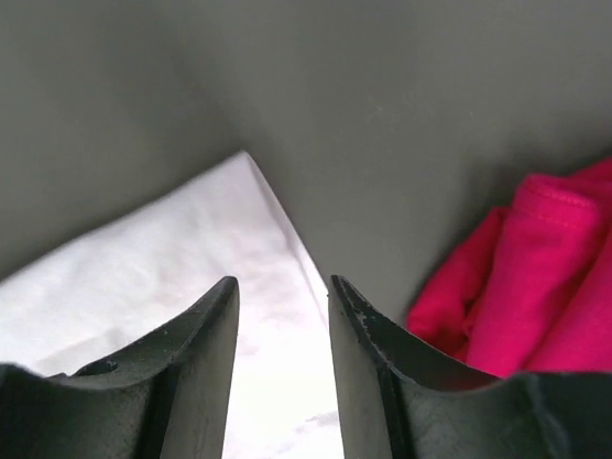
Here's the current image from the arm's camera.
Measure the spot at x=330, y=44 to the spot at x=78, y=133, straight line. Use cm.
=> 10.3 centimeters
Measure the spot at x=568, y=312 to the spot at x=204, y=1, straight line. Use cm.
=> 17.0 centimeters
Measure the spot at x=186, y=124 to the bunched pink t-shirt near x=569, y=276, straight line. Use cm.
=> 15.0 centimeters
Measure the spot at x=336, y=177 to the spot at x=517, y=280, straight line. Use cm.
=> 7.7 centimeters
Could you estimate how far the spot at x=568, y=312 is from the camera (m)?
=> 0.150 meters
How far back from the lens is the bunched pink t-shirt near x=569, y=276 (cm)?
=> 15.0 centimeters
